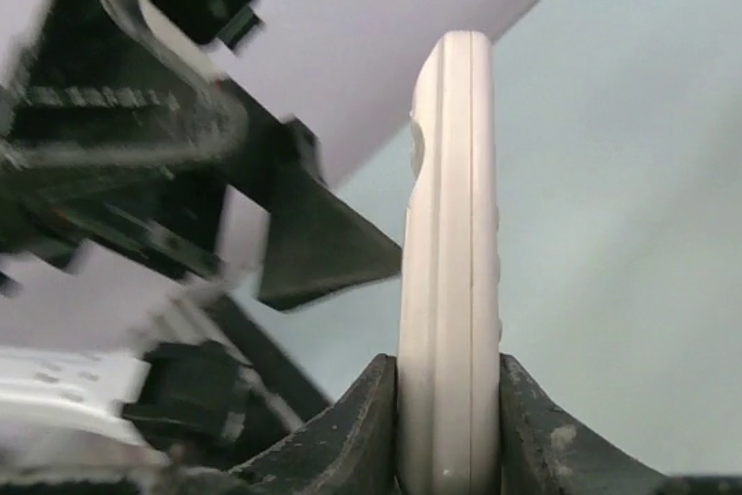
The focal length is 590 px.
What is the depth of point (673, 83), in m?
0.625
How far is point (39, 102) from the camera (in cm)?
18.9
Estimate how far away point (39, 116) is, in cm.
18.8
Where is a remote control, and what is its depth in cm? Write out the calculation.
Location: (452, 202)
Edge pixels: (402, 284), (498, 285)
Size in the image = sqrt((498 - 402)^2 + (285 - 284)^2) = 96 px
True size: about 2.1 cm
Depth = focal length * true size / size in the image = 590 * 2.1 / 96 = 12.9 cm
